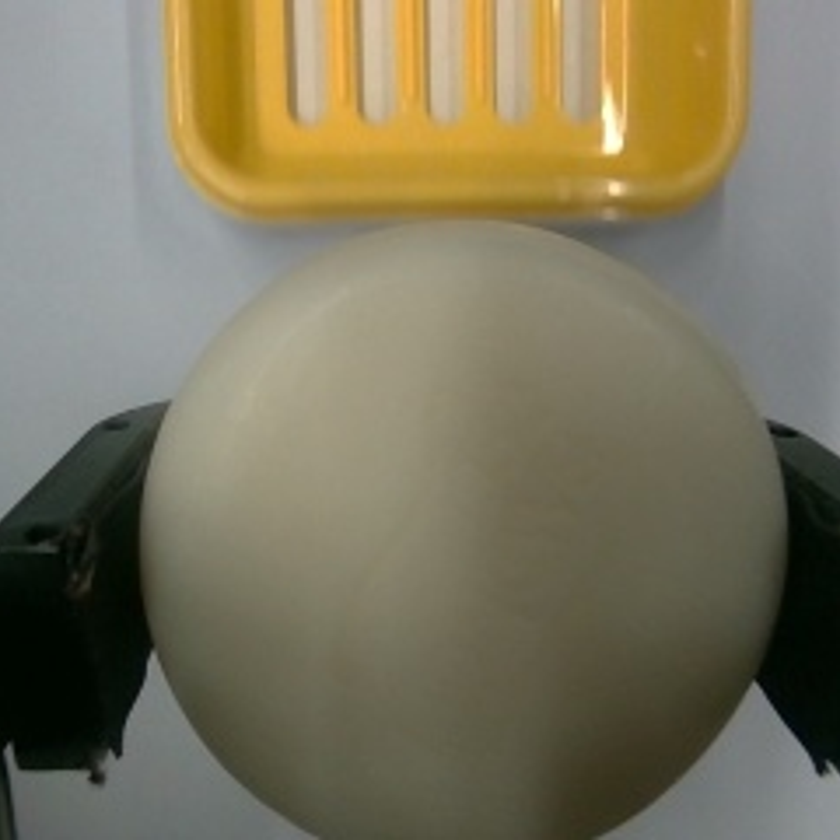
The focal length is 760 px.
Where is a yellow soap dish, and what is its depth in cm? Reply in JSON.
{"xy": [362, 106], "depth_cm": 19.1}
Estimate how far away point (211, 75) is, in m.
0.172
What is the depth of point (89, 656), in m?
0.067
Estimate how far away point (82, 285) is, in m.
0.203
